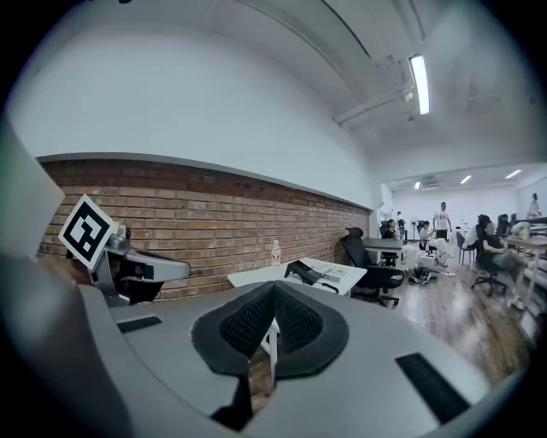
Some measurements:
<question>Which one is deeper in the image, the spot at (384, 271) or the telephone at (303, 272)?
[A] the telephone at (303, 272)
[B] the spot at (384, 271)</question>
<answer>[B] the spot at (384, 271)</answer>
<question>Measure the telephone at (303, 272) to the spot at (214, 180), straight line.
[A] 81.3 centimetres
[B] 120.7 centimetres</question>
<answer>[A] 81.3 centimetres</answer>
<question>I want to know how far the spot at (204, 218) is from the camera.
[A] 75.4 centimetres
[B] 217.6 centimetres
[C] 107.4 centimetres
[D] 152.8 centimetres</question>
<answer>[A] 75.4 centimetres</answer>
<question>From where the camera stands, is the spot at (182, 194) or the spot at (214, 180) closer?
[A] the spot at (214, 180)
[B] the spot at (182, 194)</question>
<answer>[B] the spot at (182, 194)</answer>
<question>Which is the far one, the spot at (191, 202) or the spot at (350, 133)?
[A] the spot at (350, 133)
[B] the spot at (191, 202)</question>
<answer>[A] the spot at (350, 133)</answer>
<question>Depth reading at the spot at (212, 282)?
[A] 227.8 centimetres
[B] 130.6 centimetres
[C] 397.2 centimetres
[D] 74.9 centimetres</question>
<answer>[D] 74.9 centimetres</answer>
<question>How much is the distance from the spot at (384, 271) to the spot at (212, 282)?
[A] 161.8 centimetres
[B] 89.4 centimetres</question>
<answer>[A] 161.8 centimetres</answer>
